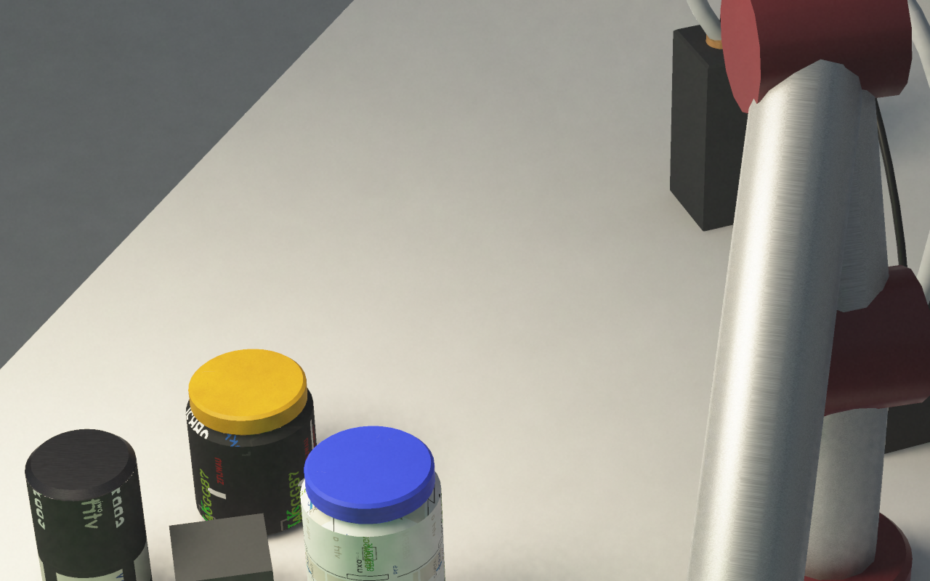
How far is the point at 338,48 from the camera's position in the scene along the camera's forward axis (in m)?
2.158

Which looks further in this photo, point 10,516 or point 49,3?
point 49,3

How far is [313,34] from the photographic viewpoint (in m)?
3.878

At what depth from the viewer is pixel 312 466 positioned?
1474mm

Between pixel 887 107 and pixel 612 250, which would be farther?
pixel 887 107

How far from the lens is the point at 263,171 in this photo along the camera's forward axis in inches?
78.77

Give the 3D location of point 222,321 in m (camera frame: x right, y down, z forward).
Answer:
(-0.174, 0.022, 1.837)

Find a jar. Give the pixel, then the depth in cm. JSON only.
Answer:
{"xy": [250, 436], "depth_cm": 159.2}

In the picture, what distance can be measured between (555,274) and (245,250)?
234 mm

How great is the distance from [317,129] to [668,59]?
305 millimetres

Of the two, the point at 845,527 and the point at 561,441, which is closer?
the point at 845,527

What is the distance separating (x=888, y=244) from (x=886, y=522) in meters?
0.364

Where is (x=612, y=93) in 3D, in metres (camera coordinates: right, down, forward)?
(0.121, -0.161, 2.084)

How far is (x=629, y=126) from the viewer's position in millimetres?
2041

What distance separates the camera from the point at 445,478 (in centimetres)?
168.4

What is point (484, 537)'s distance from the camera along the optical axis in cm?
163.4

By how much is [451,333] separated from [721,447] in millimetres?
481

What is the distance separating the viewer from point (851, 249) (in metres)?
1.435
